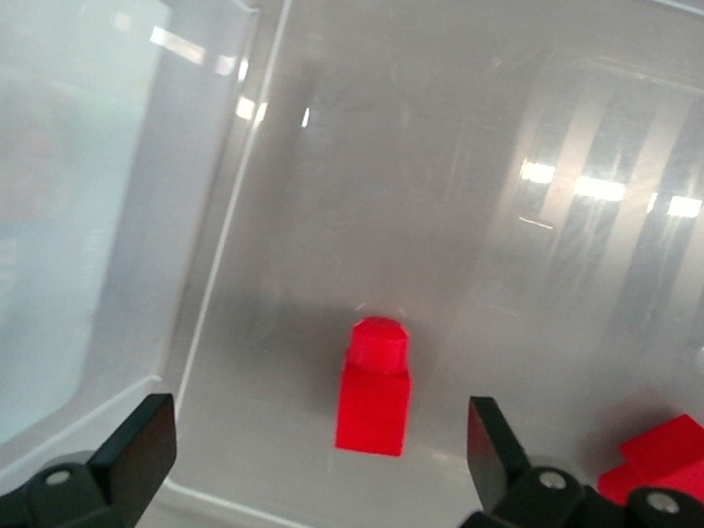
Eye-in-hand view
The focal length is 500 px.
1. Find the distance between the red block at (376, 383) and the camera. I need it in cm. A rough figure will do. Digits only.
22
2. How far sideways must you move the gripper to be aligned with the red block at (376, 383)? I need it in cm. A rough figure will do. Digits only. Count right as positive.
+2
